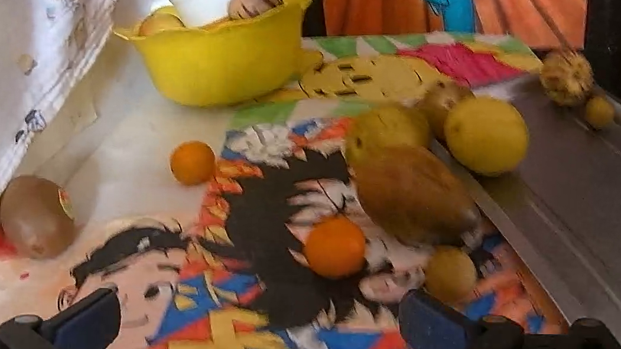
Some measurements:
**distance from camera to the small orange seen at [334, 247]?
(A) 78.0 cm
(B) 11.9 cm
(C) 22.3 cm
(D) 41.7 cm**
C

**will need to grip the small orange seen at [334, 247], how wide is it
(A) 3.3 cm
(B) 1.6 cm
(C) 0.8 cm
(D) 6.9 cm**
A

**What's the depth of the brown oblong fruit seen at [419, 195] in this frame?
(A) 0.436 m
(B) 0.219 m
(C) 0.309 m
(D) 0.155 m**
B

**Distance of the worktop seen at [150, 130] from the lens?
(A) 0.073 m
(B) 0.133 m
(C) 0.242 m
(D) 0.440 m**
D

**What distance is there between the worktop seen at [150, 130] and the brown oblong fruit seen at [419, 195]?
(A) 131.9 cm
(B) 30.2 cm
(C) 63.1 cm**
B

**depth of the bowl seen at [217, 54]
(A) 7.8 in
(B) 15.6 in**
B

